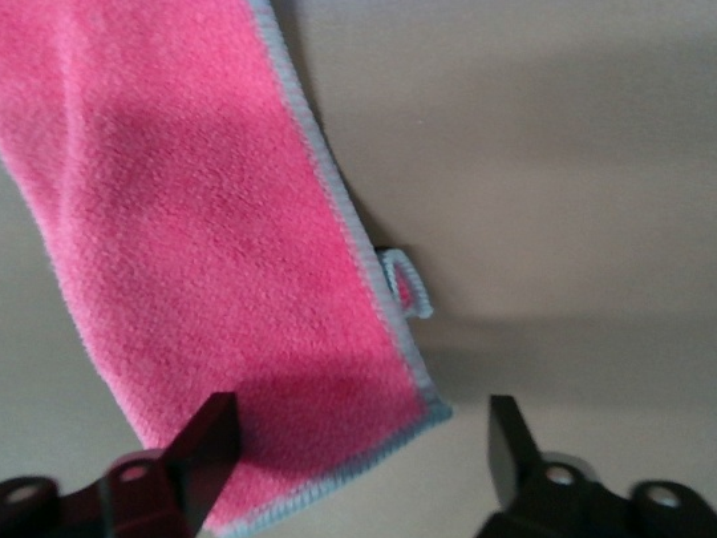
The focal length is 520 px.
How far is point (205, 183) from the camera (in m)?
0.154
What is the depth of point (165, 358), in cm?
15.5
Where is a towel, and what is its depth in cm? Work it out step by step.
Pixel: (185, 210)
Endpoints: (46, 247), (320, 131)
Size in pixels = √((320 - 46)² + (247 - 131)²) = 298 px
True size ≈ 9.0 cm
Depth = focal length × true size / size in pixels = 520 × 9.0 / 298 = 15.7 cm
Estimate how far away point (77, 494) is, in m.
0.110
